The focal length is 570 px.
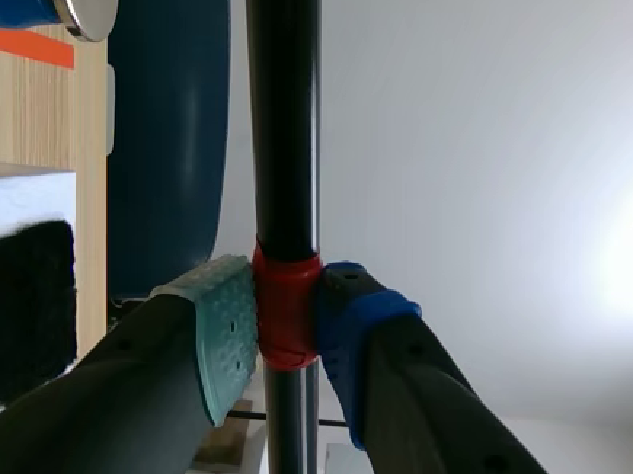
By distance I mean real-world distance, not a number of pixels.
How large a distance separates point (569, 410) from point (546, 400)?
0.488 ft

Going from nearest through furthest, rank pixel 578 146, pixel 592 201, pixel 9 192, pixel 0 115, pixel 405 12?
pixel 9 192 → pixel 0 115 → pixel 405 12 → pixel 578 146 → pixel 592 201

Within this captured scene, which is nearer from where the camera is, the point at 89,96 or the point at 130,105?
the point at 89,96

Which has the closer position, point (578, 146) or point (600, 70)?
point (600, 70)

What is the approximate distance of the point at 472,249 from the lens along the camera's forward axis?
1.779 metres

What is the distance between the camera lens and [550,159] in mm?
1508

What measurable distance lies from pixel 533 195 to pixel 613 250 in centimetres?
36.9

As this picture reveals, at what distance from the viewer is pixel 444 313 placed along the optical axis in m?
2.023

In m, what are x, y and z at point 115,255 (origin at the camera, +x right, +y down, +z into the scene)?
(-0.233, 0.022, 0.672)

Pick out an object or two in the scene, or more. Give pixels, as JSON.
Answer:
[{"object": "red band", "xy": [287, 307]}]

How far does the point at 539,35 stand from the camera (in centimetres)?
127.5

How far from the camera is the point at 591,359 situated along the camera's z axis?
7.040 ft

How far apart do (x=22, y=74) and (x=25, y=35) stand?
2.9cm

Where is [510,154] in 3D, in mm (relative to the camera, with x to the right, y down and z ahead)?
(518, -219, 1513)

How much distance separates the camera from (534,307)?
195.5 centimetres

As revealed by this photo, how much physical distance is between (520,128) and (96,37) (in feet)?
4.533

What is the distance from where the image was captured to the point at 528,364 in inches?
86.94

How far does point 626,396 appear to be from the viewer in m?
2.320
